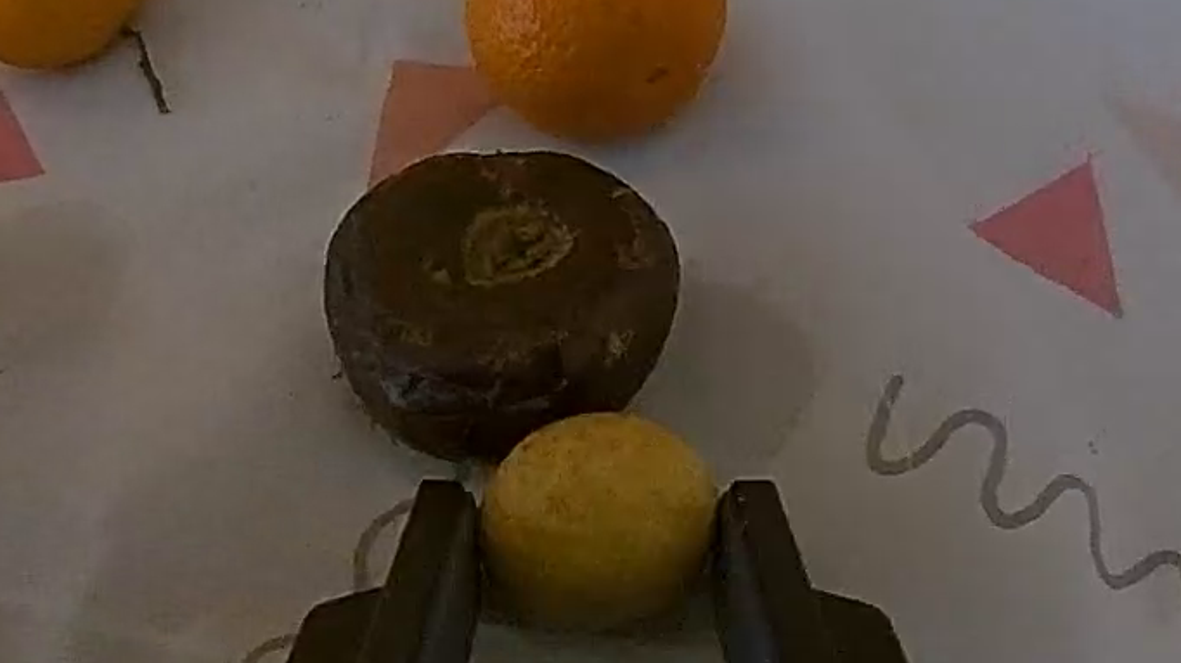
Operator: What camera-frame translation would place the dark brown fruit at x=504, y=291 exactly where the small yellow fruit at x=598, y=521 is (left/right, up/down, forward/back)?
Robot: Right 1.1 cm, down 2.3 cm, back 1.7 cm
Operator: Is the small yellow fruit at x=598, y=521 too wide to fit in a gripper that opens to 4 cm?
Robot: Nope
